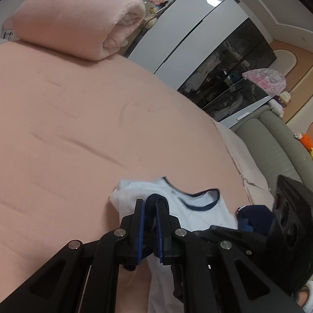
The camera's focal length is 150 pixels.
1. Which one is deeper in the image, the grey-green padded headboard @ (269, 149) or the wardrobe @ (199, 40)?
The wardrobe.
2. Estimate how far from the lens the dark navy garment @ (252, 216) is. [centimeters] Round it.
40 cm.
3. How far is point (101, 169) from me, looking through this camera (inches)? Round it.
10 in.
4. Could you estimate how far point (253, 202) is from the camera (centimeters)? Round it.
64 cm.
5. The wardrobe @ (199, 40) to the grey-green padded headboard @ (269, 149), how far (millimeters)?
1464 mm.
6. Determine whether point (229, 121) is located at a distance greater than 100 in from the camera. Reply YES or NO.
NO.
